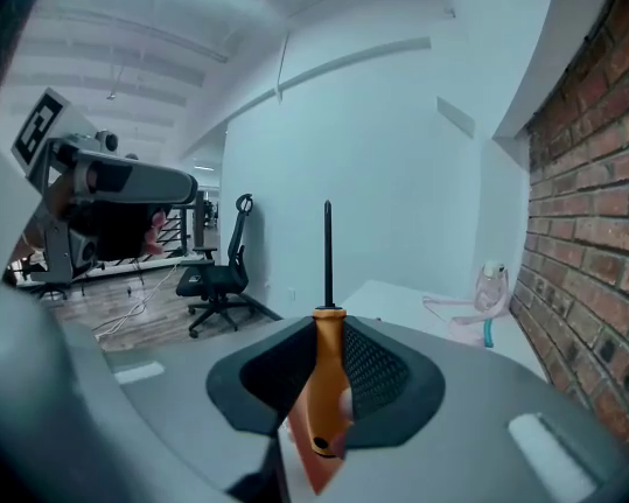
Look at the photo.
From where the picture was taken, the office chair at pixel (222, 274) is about 1520 mm away.
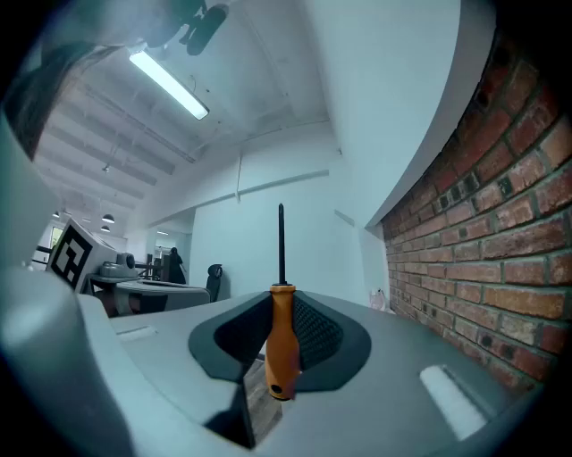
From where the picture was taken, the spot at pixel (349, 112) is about 719 mm away.
